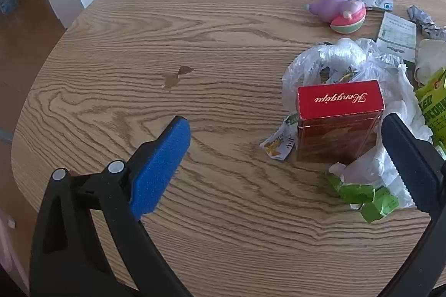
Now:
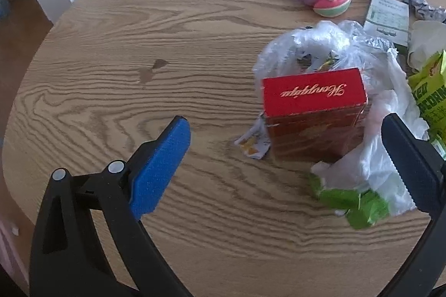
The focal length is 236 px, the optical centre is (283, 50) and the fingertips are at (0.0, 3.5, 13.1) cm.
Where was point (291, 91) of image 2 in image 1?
[322, 98]
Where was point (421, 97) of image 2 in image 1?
[426, 107]
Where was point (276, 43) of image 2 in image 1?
[304, 56]
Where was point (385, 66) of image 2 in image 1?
[396, 79]
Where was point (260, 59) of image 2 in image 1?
[289, 70]
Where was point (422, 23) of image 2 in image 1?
[428, 41]
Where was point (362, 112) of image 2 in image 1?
[378, 118]
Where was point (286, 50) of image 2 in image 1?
[312, 63]
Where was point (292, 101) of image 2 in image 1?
[323, 106]
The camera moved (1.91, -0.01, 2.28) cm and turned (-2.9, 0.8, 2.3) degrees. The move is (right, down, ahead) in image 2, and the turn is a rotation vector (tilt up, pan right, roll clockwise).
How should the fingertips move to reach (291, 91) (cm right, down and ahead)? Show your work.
Same point in image 1: (322, 98)
Lens distortion: small
Corrected for the turn = (322, 98) rotated by (2.9, -0.8, -2.3) degrees = (320, 84)
Disparity in x = 320 - 291 = 29 px
Pixels from centre = 320 - 283 = 37 px
Depth = (focal length * move right - pixels from centre * move ahead) / disparity = (236 * 1.91 - 37 * 2.28) / 29 = (450.76 - 84.36) / 29 = 366.4 / 29 = 12.6 cm
Right of the camera = (x - centre x) * depth / focal length = (291 - 283) * 12.6 / 236 = 0.4 cm
Down from the camera = (y - centre y) * depth / focal length = (91 - 50) * 12.6 / 236 = 2.2 cm
Offset = (right, down, depth) - fingertips = (0.4, 2.2, 12.6) - (0.0, 3.5, 13.1) = (0.4, -1.3, -0.5) cm
Between the fingers? maybe
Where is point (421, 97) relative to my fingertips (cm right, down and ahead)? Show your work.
Same point in image 1: (426, 107)
Lens distortion: too large to triangulate
Depth ~ 16.9 cm
Right of the camera ~ 11.4 cm
Down from the camera ~ 3.9 cm
Offset = (right, down, depth) - fingertips = (11.4, 3.9, 16.9) - (0.0, 3.5, 13.1) = (11.4, 0.4, 3.8) cm
Between the fingers? no
